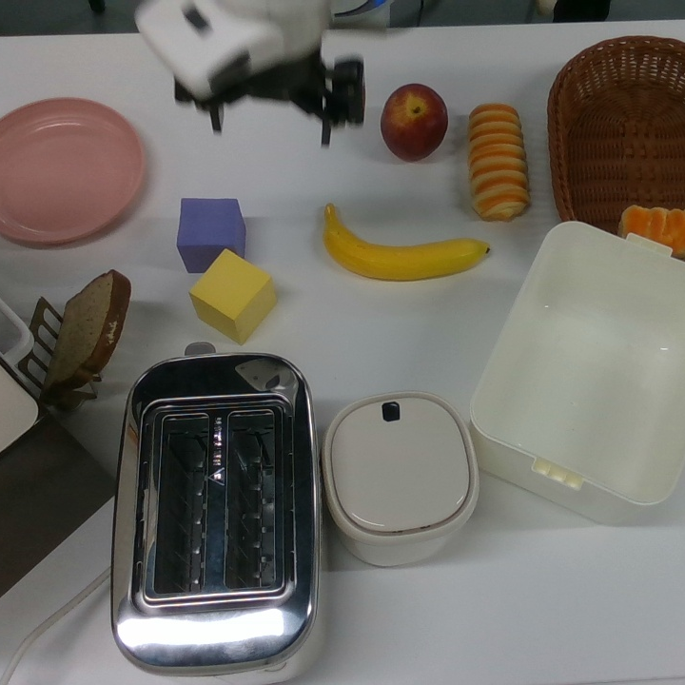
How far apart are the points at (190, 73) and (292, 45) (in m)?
0.072
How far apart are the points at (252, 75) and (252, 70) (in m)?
0.006
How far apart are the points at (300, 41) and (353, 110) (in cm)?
12.2
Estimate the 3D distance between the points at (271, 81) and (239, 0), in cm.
9.2
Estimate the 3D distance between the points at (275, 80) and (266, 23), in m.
0.079
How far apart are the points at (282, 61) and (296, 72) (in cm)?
2.2
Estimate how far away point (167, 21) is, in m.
0.523
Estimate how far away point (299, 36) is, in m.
0.549
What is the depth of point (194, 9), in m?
0.522
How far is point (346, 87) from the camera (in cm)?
64.3
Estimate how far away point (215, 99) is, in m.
0.671
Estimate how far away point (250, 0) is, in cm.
50.8
